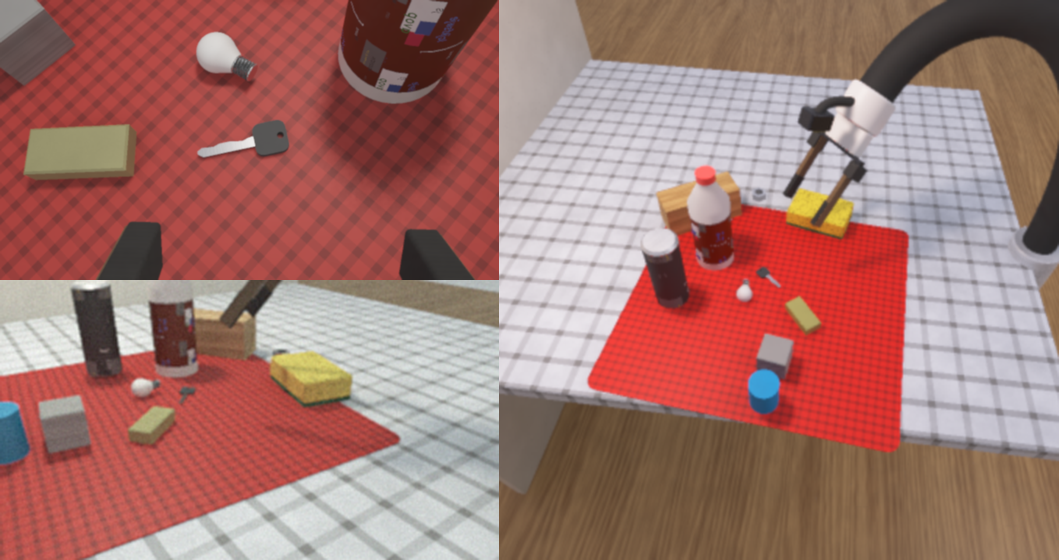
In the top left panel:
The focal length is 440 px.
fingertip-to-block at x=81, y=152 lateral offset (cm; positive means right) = -11
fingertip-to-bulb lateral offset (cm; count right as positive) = -3
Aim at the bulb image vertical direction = up
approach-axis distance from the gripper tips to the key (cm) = 12
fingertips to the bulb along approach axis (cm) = 14
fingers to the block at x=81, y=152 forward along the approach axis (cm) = 12
